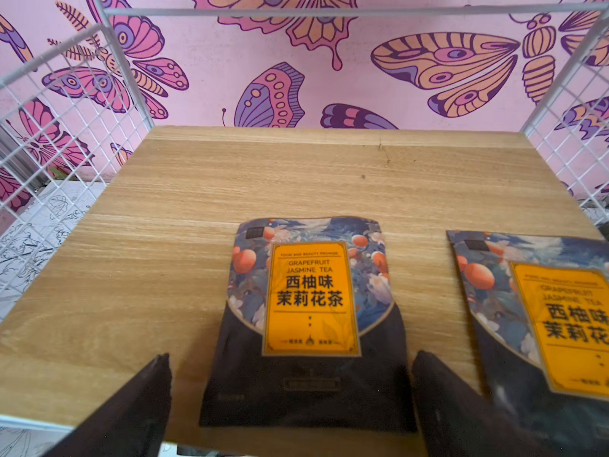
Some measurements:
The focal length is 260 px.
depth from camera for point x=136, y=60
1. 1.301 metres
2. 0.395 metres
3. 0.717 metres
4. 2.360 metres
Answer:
2
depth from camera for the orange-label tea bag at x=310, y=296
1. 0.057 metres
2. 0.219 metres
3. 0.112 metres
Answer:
3
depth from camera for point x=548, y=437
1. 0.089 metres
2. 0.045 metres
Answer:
1
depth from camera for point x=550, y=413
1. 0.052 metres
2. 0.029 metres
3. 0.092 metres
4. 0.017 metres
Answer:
3
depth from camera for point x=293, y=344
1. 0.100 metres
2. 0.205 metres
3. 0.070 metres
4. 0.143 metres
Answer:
1
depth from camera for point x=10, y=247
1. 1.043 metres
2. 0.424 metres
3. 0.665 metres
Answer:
2
